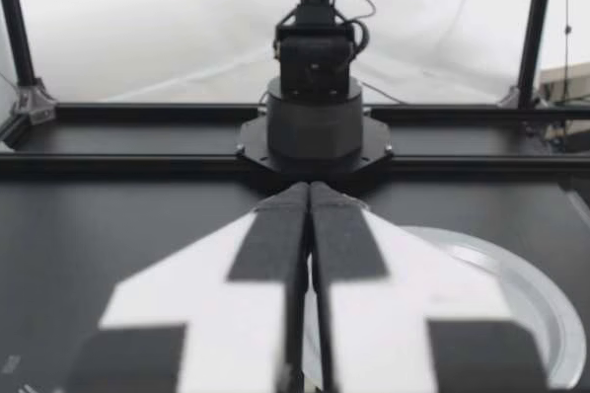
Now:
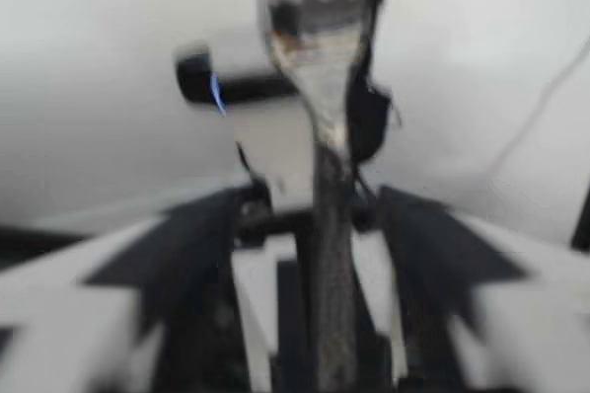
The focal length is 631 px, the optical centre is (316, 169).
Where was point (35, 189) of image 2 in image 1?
[91, 77]
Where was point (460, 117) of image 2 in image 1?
out of view
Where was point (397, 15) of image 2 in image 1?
out of view
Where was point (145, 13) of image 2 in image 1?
out of view
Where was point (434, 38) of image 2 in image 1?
out of view
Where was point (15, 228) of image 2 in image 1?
[82, 103]
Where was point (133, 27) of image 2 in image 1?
out of view
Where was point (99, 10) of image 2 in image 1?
out of view
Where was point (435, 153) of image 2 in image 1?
[408, 13]
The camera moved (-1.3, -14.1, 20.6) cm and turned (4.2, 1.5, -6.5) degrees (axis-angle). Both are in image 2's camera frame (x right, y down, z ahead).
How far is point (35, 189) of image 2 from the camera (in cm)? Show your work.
Same point in image 1: (91, 77)
Lens distortion: small
Corrected for the turn = (91, 77) rotated by (-4.2, -1.5, 6.5) degrees = (84, 97)
Disparity in y = 97 − 189 = -92 px
Pixels from centre = 97 − 169 = -72 px
Depth = (focal length × move down − pixels from centre × move ahead) ÷ disparity = (631 × (-14.1) − (-72) × 20.6) ÷ (-92) = (-8897.1 − (-1483.2)) ÷ (-92) = -7413.9 ÷ (-92) = 80.6 cm
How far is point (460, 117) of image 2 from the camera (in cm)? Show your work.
Same point in image 1: out of view, so can't triangulate
Depth ≈ 81.3 cm
